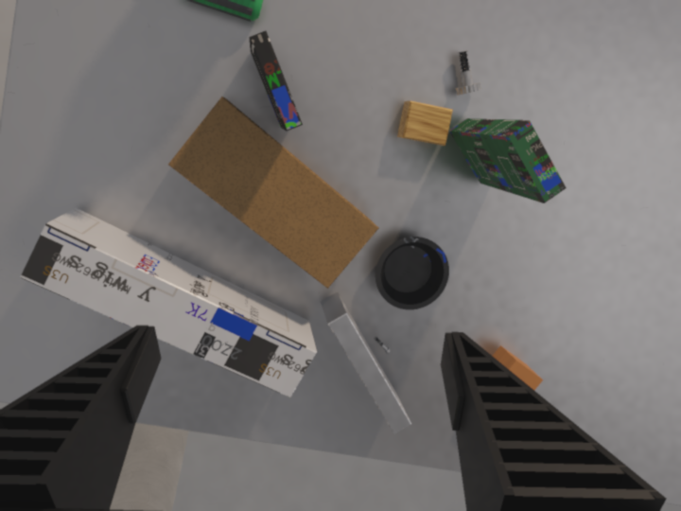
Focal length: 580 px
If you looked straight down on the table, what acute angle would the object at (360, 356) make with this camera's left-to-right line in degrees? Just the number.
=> 61
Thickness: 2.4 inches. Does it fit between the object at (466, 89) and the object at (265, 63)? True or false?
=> True.
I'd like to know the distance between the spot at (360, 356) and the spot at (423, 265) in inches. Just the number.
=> 3.8
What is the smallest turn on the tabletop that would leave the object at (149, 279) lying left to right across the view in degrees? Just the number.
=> 30
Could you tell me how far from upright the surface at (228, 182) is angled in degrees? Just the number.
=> 90
